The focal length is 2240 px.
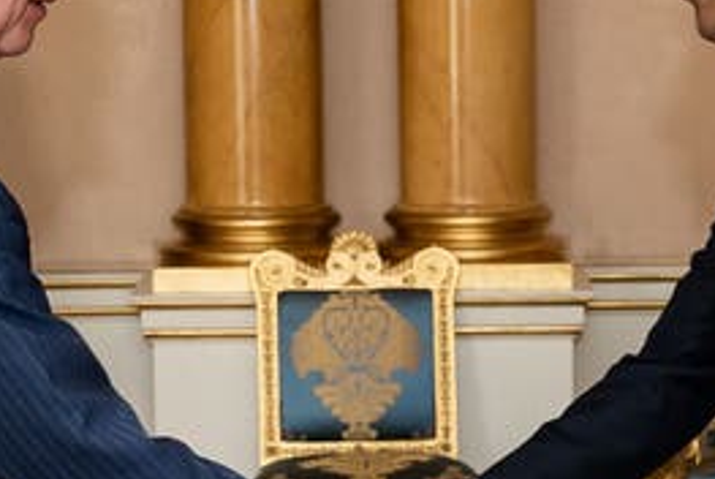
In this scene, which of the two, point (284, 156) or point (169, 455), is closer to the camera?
point (169, 455)

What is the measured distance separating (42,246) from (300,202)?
84 cm

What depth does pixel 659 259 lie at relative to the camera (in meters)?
6.66

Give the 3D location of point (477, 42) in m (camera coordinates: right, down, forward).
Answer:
(0.33, -0.55, 6.20)

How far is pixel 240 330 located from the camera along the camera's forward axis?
20.1ft

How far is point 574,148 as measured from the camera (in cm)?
664

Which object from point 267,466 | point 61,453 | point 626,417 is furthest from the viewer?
point 267,466

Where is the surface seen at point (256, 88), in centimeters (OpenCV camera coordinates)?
(-28, -42, 623)

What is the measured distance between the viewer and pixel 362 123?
261 inches

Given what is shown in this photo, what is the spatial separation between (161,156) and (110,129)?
0.56 ft

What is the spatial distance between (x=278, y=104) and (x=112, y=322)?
33.5 inches

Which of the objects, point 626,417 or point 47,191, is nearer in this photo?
point 626,417

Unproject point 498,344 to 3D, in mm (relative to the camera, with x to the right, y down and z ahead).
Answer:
(389, 288, 6155)

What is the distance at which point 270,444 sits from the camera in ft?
19.4

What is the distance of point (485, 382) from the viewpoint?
6.17 metres

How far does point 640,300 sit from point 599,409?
3682mm

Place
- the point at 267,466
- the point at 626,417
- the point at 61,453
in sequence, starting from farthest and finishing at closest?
1. the point at 267,466
2. the point at 626,417
3. the point at 61,453

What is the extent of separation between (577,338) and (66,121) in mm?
1642

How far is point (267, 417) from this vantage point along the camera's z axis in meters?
5.94

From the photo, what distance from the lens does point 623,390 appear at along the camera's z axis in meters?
2.89

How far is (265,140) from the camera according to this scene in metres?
6.26

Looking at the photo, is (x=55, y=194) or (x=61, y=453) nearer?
(x=61, y=453)

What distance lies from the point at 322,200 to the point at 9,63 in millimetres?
1011
